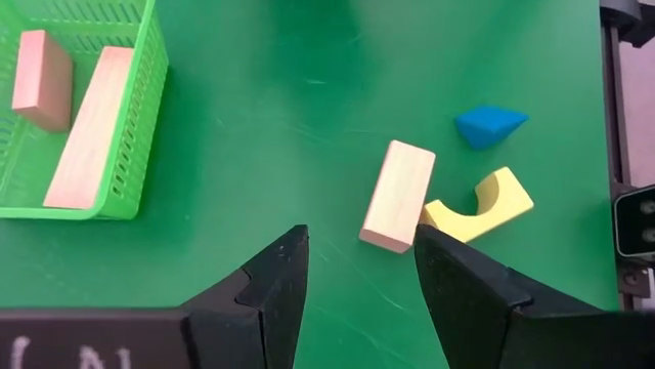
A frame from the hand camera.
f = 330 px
Comparing the small blue block at (485, 124) with the yellow arch, which one lies closer to the fingertips of the gripper? Answer in JSON. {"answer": "yellow arch"}
Which side of the image would the green basket at (89, 25) move toward on its way to the small blue block at (485, 124), the left or the right? Answer in JSON. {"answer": "right"}
From what you can see on screen, is the green basket at (89, 25) up or down from the small blue block at (485, 124)? Answer in JSON. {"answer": "up"}
